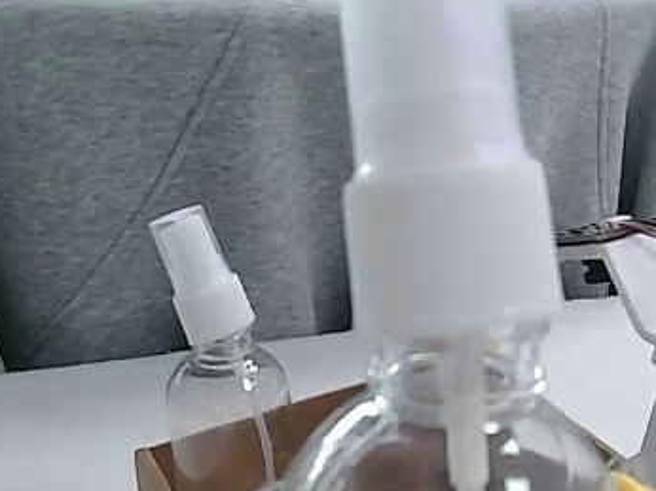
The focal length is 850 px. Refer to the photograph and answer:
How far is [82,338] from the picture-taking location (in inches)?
21.10

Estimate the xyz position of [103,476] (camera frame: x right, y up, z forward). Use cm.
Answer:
(-11.1, -11.5, 43.1)

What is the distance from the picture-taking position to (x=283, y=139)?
50.4 cm

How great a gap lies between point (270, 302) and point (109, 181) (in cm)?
11.9

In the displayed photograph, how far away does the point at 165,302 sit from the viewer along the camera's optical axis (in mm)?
541

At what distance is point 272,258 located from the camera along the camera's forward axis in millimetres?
532

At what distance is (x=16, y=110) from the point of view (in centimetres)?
47.8

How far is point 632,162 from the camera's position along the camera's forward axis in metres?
0.584

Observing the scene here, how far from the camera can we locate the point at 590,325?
0.570 metres

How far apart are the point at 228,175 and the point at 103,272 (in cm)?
9.5

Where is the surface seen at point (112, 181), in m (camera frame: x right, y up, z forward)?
(-0.120, 0.035, 0.501)

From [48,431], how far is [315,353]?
157 millimetres

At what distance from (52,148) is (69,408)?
142mm

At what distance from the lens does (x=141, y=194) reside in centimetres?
50.6

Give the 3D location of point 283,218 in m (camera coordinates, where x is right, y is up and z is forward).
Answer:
(-0.027, 0.016, 0.524)

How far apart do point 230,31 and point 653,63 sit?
0.270 metres

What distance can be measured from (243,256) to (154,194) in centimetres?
6.3

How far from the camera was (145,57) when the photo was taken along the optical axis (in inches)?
18.77
